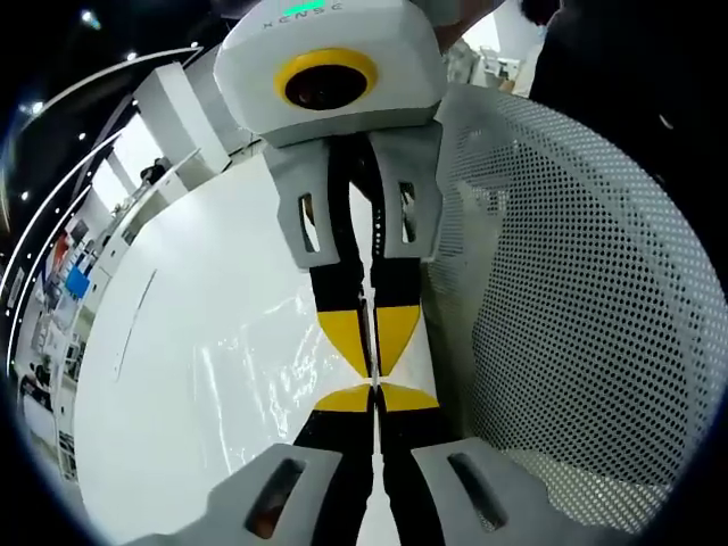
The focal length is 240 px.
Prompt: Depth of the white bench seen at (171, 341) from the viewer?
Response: I'd estimate 0.261 meters.

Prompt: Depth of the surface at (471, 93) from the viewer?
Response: I'd estimate 0.154 meters.

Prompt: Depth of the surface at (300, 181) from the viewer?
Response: I'd estimate 0.101 meters.

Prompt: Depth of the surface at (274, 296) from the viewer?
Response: I'd estimate 0.261 meters.

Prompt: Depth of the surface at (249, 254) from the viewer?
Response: I'd estimate 0.326 meters.

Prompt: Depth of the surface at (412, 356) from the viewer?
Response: I'd estimate 0.184 meters.

